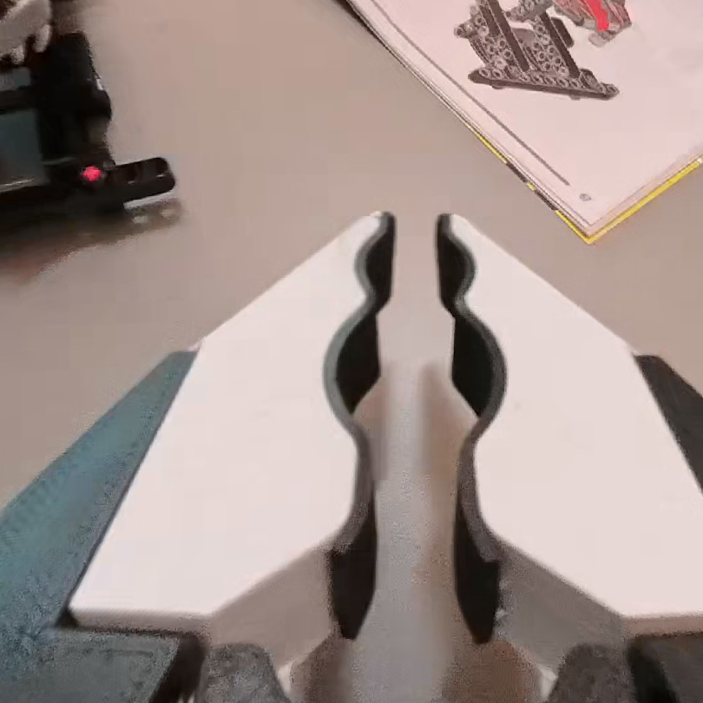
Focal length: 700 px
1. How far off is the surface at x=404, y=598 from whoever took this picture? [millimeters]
Around 166 mm
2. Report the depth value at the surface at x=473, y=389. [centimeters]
Around 10.7 cm
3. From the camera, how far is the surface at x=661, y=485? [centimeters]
Around 7.5 cm
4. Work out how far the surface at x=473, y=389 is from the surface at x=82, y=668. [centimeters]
Around 6.3 cm
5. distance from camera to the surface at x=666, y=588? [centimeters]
Around 6.5 cm
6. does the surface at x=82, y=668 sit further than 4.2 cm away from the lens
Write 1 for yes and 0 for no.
1
